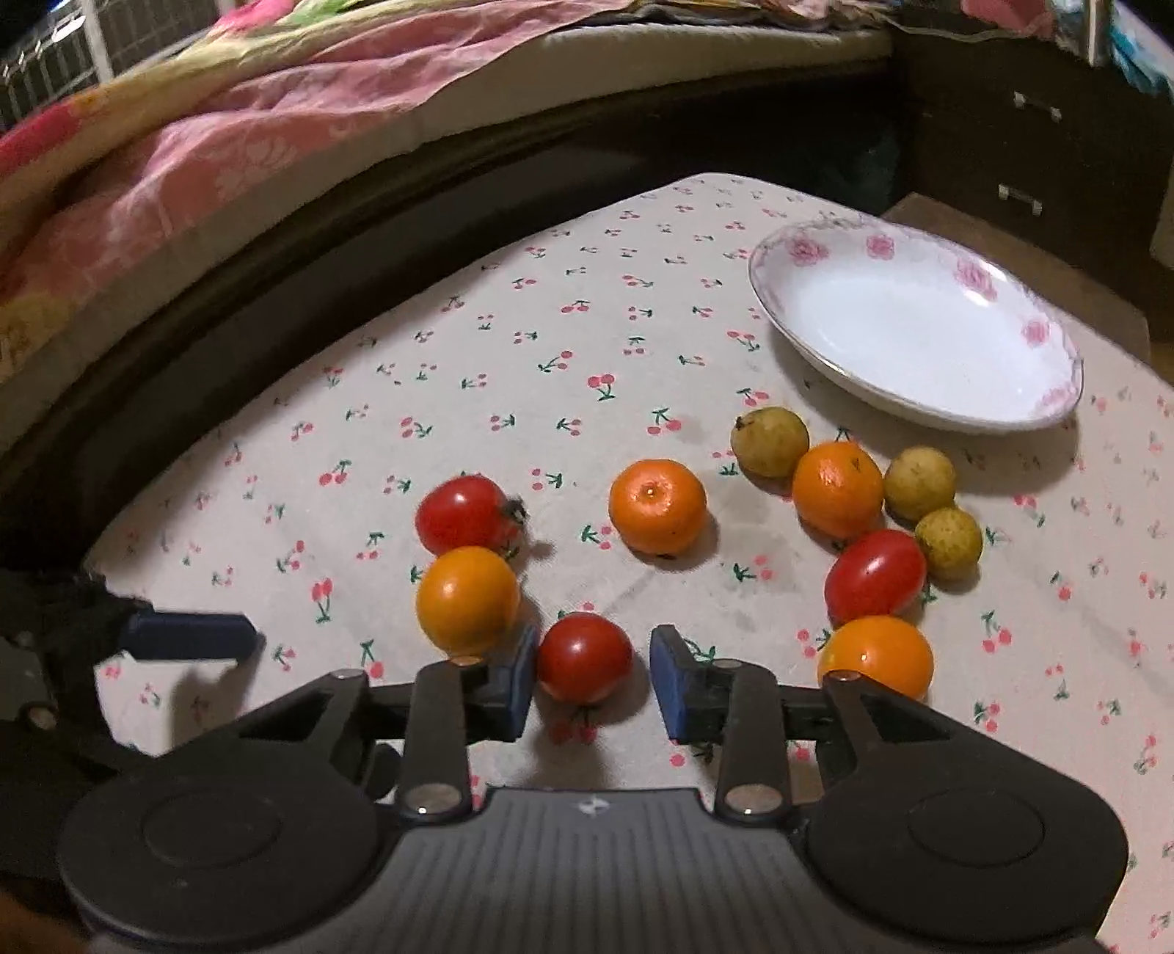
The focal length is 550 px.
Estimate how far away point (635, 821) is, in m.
0.054
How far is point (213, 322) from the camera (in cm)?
24.9
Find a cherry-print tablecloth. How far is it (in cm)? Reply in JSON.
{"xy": [513, 352], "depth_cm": 27.4}
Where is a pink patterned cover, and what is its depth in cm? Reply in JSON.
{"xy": [219, 147], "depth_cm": 18.6}
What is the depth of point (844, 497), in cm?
17.2
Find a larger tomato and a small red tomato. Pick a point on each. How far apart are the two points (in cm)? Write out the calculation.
Larger tomato: at (461, 514), depth ≈ 18.3 cm
Small red tomato: at (585, 658), depth ≈ 13.3 cm
Gap in the image plane ≈ 5.6 cm
Depth gap = 18.3 - 13.3 = 5.0 cm
Distance = √(gap in the image plane² + depth gap²) = √(5.6² + 5.0²) = 7.5 cm
